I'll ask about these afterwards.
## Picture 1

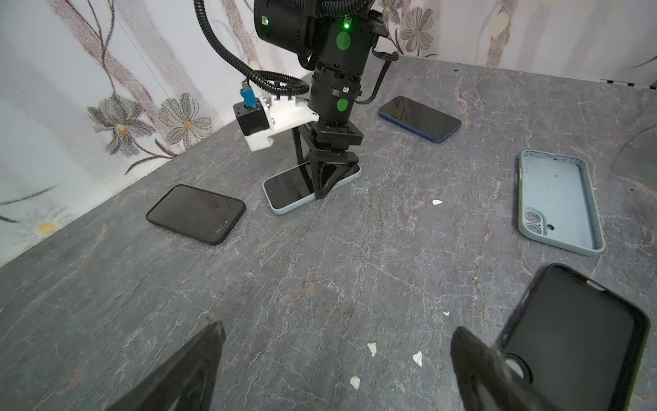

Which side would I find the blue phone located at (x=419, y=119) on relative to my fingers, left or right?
I'd say right.
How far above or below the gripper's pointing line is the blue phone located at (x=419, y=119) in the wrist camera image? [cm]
You need 2.7 centimeters up.
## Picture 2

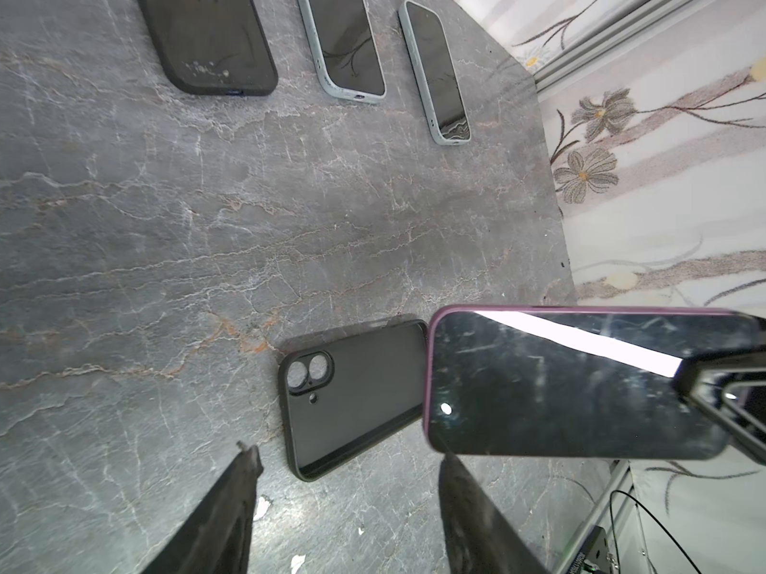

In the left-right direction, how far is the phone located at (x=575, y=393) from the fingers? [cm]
Best guess: 10.9 centimeters right.
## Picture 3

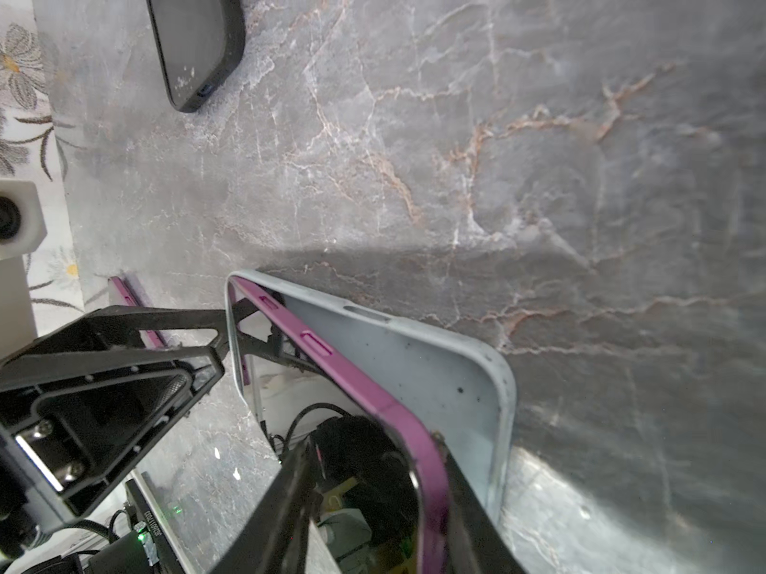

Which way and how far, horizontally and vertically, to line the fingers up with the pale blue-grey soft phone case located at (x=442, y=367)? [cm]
Go 2.6 centimeters right and 1.4 centimeters up.
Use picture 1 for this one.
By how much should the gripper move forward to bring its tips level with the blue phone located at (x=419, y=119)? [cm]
Something like 38.0 centimeters.
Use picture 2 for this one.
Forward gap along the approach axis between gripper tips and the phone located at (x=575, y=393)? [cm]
About 5.1 centimeters.
